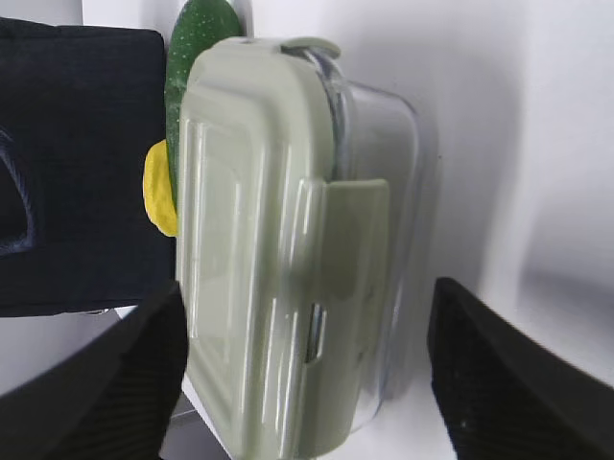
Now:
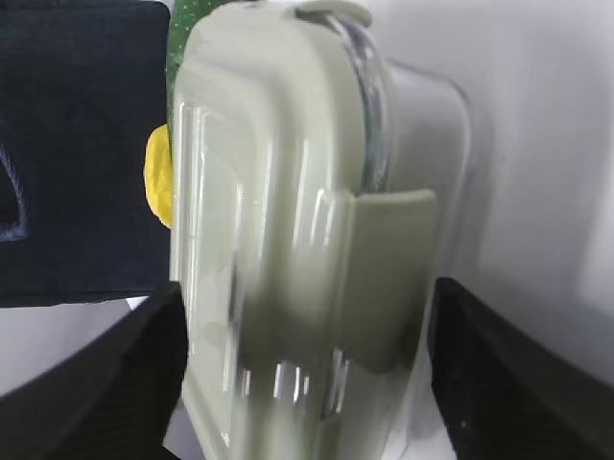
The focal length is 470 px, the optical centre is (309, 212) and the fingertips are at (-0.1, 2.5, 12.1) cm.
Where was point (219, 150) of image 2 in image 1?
[220, 157]
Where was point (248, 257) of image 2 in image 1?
[246, 242]
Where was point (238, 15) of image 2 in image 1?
[235, 49]
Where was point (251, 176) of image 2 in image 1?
[248, 175]
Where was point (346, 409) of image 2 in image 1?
[325, 352]
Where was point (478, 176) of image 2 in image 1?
[427, 175]
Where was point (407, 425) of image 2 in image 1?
[379, 386]
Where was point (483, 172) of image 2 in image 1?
[431, 172]
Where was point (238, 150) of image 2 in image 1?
[236, 155]
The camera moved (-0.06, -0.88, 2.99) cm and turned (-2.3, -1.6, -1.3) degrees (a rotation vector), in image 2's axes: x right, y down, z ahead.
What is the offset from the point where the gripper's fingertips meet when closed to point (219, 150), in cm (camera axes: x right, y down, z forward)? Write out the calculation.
In image 1: (220, 157)
Lens distortion: small
With the camera's turn undone = (220, 157) rotated by (2.3, 1.6, 1.3) degrees = (235, 136)
Shift in x = 235 - 219 = 16 px
Pixels from centre = 235 - 309 = -74 px
Depth = (focal length · move right - pixels from centre · move ahead) / shift = (470 · (-0.06) - (-74) · 2.99) / 16 = (-28.2 - (-221.26)) / 16 = 193.06 / 16 = 12.1 cm
Right of the camera = (x - centre x) · depth / focal length = (219 - 309) · 12.1 / 470 = -2.3 cm
Down from the camera = (y - centre y) · depth / focal length = (150 - 212) · 12.1 / 470 = -1.6 cm
Offset = (right, down, depth) - fingertips = (-2.3, -1.6, 12.1) - (-0.1, 2.5, 12.1) = (-2.2, -4.1, 0.0) cm
If I closed now, would that point be between the fingertips? no
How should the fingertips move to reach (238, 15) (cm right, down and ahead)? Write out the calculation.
In image 1: (235, 49)
Lens distortion: small
With the camera's turn undone = (235, 49) rotated by (2.3, 1.6, 1.3) degrees = (251, 27)
Shift in x = 251 - 238 = 13 px
Pixels from centre = 251 - 309 = -58 px
Depth = (focal length · move right - pixels from centre · move ahead) / shift = (470 · (-0.06) - (-58) · 2.99) / 13 = (-28.2 - (-173.42)) / 13 = 145.22 / 13 = 11.2 cm
Right of the camera = (x - centre x) · depth / focal length = (238 - 309) · 11.2 / 470 = -1.7 cm
Down from the camera = (y - centre y) · depth / focal length = (15 - 212) · 11.2 / 470 = -4.7 cm
Offset = (right, down, depth) - fingertips = (-1.7, -4.7, 11.2) - (-0.1, 2.5, 12.1) = (-1.6, -7.2, -0.9) cm
If I closed now, would that point be between the fingertips? no
